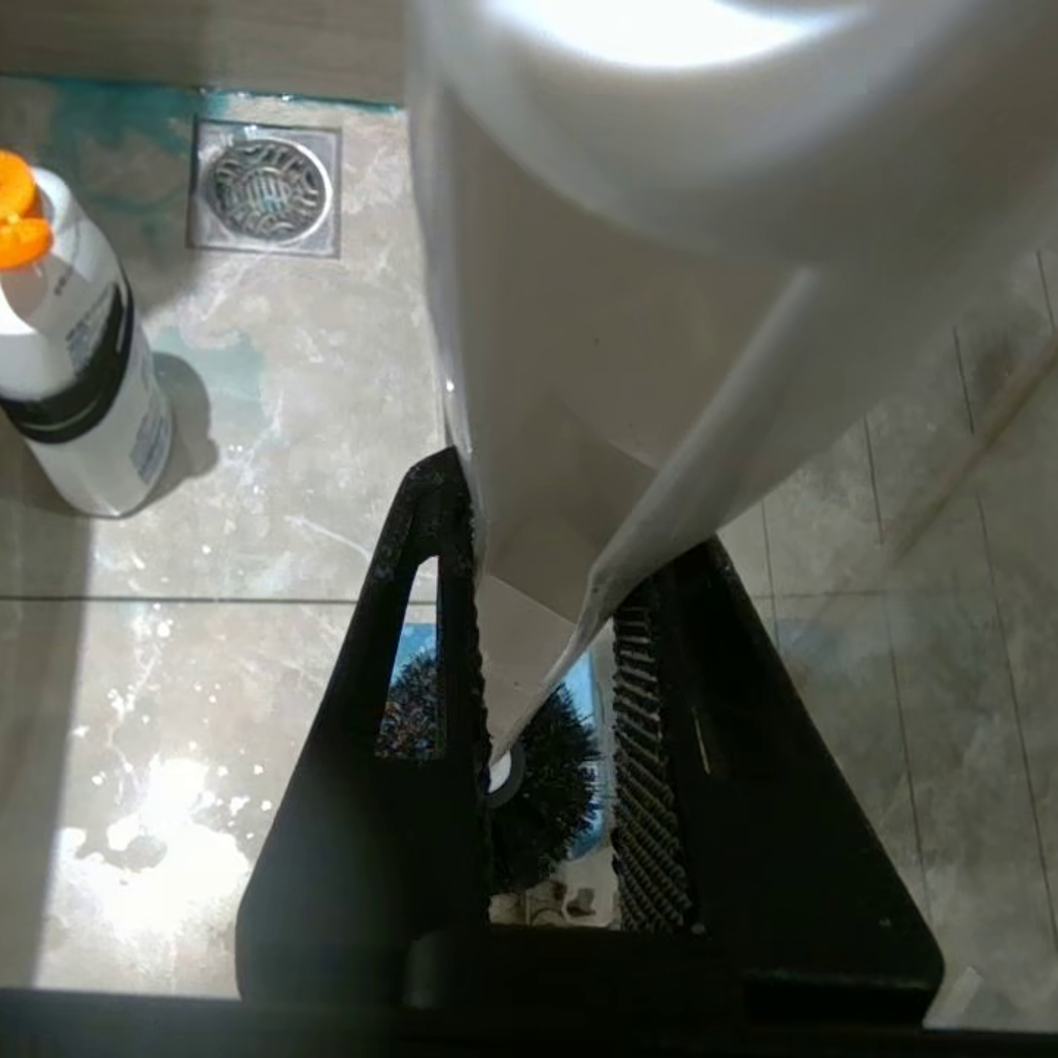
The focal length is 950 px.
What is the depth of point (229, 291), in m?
0.62
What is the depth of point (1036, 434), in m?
0.66
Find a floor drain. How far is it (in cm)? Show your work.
Location: (263, 196)
Endpoints: (193, 183), (339, 193)
Span in the image = √((339 − 193)² + (193 − 183)²) = 146 px
Physical span ≈ 9.8 cm
Distance from the camera = focal length × physical span / span in the image = 950 × 9.8 / 146 = 63.8 cm
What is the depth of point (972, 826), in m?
0.58
